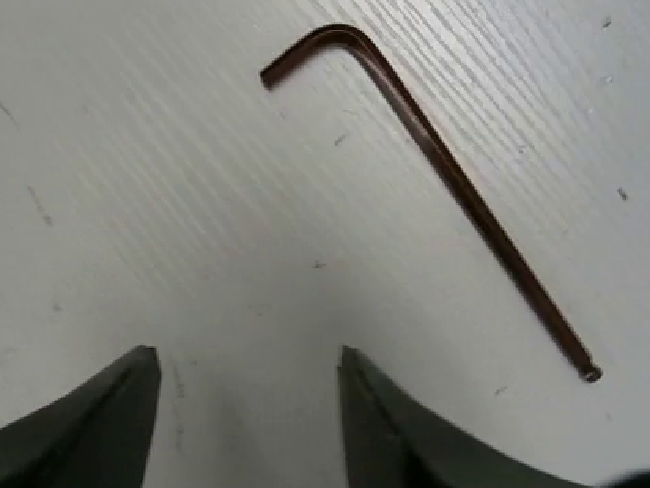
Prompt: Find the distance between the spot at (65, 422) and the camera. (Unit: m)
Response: 0.092 metres

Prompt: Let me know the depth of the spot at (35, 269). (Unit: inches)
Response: 8.6 inches

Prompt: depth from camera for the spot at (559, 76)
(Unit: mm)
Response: 199 millimetres

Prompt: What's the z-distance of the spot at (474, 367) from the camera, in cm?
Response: 21.1 centimetres

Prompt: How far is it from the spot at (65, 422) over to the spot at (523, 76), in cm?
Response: 16.8 centimetres

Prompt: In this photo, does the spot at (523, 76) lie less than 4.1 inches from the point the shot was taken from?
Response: no

